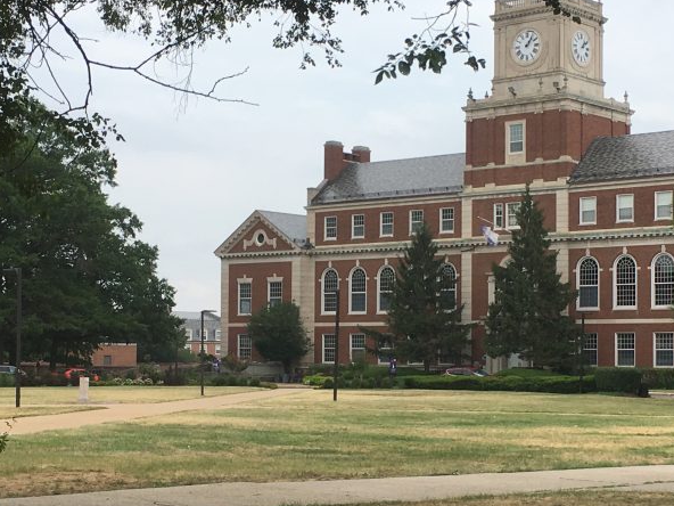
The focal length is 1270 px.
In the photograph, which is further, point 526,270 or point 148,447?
point 526,270

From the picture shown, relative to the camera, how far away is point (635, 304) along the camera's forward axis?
79468 millimetres

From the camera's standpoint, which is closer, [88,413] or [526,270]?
[88,413]

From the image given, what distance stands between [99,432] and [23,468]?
9540 mm

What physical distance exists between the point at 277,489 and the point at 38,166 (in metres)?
62.2

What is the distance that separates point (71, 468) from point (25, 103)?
6.51m

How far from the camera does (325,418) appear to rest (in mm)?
35126

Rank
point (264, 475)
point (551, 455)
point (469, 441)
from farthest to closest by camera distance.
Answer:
point (469, 441)
point (551, 455)
point (264, 475)

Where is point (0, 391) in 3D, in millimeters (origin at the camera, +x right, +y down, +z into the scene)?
(-15755, 6487, 59497)

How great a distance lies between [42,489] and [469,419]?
2164 centimetres

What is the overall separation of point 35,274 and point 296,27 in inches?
2737

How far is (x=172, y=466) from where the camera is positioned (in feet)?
60.2

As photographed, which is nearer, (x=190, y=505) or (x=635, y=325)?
(x=190, y=505)

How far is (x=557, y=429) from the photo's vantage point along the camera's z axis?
31162mm

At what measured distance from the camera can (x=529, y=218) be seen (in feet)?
255

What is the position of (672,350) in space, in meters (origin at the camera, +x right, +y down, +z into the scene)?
(20.70, 6.01, 77.71)

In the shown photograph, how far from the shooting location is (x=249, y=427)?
2980 centimetres

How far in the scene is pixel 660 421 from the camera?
121 ft

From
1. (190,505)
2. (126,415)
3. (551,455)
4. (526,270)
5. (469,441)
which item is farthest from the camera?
(526,270)

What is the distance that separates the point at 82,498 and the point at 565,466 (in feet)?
27.0

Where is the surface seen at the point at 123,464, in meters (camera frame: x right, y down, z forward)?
(-3.14, 3.10, 18.59)

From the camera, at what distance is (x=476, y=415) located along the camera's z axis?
38.5m

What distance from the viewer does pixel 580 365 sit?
235 feet
